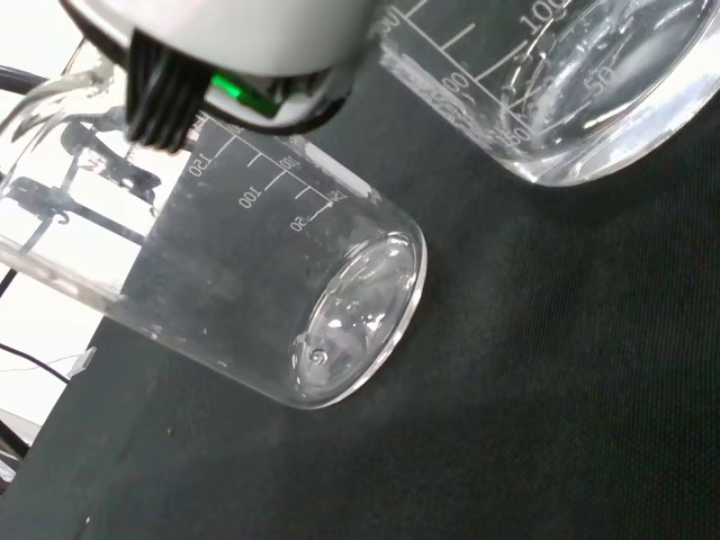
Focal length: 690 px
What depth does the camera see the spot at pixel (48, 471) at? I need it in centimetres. About 37.6 cm.
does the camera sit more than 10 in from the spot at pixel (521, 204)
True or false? False.
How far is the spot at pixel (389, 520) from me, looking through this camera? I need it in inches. About 5.2 in.
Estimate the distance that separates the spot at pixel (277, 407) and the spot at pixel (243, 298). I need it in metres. About 0.042 m.
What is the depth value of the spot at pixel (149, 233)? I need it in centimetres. About 15.3 cm.
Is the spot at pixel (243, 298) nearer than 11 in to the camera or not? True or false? True.
